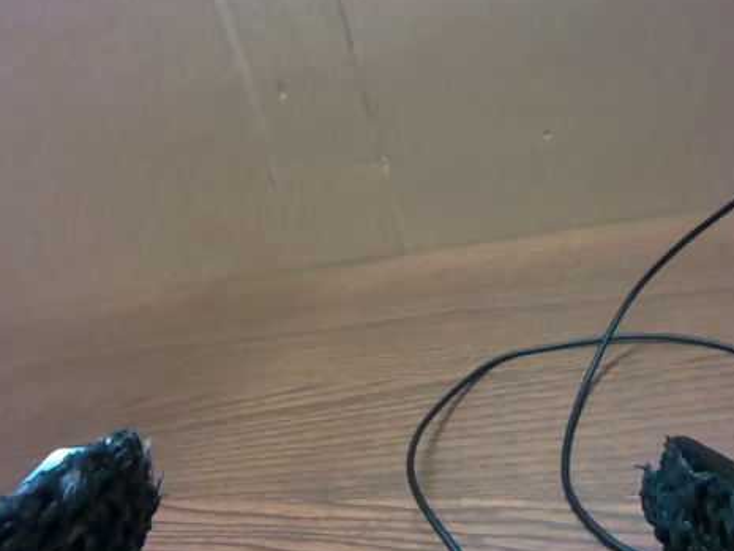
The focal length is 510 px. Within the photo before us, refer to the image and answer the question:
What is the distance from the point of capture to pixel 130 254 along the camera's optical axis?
2.552ft

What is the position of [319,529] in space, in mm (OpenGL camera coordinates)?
(-28, -156, -317)

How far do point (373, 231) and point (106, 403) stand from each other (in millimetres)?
349

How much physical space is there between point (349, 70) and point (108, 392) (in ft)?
1.415

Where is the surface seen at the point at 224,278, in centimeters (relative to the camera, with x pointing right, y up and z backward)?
(-20.1, -0.4, -75.3)

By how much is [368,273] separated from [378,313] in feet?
0.348

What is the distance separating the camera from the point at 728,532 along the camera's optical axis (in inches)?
2.80

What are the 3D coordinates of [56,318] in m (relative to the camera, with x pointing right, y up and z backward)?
(-0.463, -0.064, -0.807)

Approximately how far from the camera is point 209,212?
0.711m

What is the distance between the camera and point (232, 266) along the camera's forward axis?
73.9 cm

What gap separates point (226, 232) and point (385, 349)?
1.131 ft

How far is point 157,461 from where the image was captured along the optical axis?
1.397ft

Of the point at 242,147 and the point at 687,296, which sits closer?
the point at 687,296

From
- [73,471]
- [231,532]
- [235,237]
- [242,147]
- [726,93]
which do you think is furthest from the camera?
[235,237]

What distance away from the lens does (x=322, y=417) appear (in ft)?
1.350

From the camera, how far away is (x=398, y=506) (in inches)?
12.38

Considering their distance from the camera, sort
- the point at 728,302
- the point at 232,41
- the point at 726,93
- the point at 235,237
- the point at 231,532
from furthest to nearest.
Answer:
the point at 235,237, the point at 232,41, the point at 726,93, the point at 728,302, the point at 231,532

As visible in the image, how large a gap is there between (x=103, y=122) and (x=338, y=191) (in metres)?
0.323

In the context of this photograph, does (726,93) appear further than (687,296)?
Yes

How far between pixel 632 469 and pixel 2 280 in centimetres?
94.4

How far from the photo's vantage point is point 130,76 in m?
0.653

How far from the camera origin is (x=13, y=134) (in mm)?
736
